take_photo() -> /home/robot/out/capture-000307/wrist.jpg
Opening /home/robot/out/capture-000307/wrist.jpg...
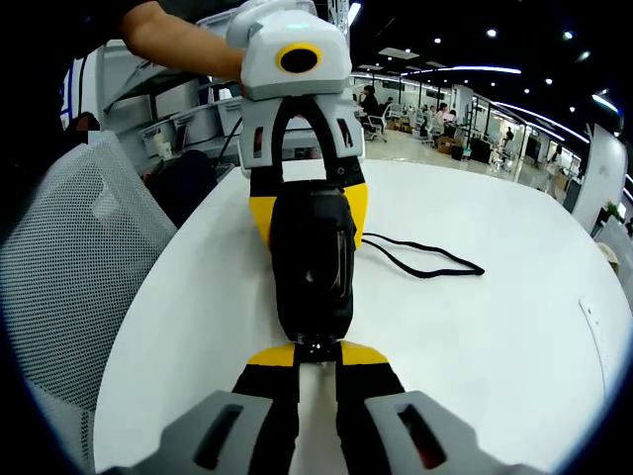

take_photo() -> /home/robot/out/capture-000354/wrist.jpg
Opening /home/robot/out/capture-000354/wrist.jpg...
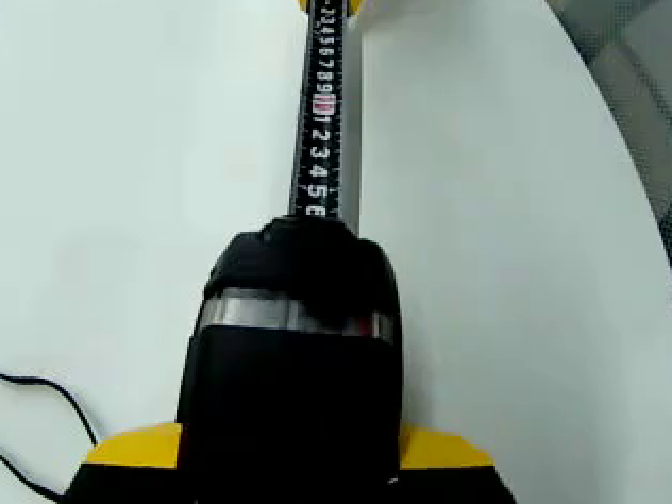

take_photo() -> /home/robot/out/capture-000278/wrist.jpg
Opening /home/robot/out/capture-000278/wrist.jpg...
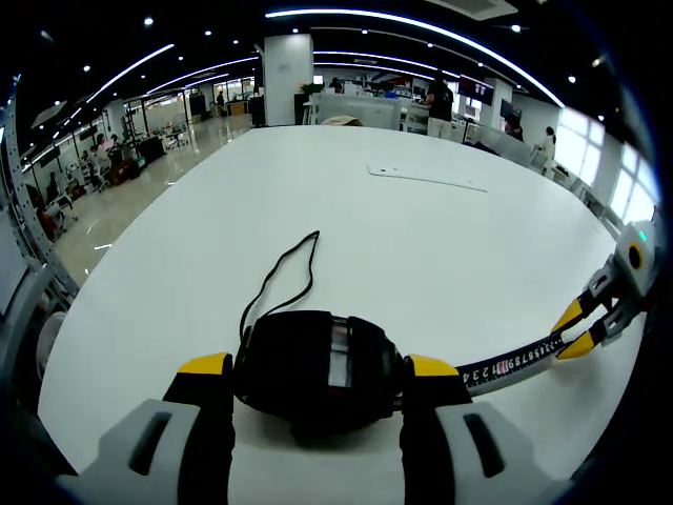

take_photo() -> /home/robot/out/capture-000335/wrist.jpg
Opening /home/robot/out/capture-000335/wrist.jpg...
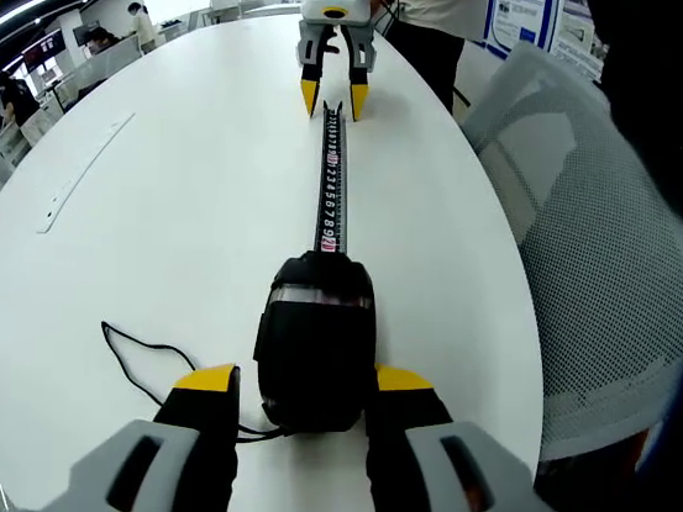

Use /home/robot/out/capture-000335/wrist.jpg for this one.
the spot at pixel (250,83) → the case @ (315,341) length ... 47.6 cm
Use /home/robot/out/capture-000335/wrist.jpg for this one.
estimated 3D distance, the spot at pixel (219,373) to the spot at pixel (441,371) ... 14.1 cm
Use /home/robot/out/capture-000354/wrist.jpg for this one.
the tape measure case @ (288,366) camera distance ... 8.8 cm
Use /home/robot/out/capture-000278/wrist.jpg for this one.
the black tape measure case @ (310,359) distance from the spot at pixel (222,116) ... 676.7 cm
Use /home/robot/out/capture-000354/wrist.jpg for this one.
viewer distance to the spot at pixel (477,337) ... 17.4 cm
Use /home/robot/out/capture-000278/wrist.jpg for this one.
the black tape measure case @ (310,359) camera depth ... 7.7 cm
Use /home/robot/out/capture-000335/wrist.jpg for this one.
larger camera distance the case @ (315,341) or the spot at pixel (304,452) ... the spot at pixel (304,452)
